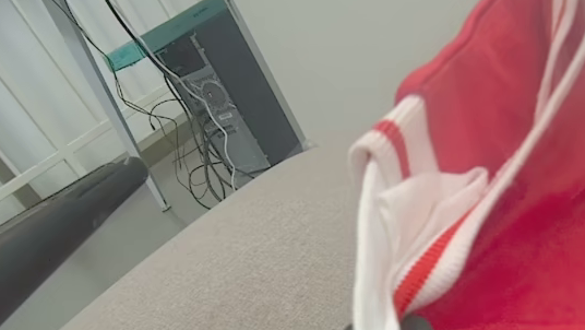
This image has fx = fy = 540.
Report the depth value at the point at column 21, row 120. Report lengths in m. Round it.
2.6 m
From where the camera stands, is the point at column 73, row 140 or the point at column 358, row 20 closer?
the point at column 358, row 20
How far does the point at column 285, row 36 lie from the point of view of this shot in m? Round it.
0.9 m
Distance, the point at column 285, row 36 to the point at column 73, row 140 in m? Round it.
1.9 m
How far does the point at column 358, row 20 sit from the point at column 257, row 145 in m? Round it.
0.9 m
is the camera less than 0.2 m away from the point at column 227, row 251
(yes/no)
no
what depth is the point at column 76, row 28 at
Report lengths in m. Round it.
1.7 m
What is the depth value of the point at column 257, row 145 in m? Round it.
1.7 m
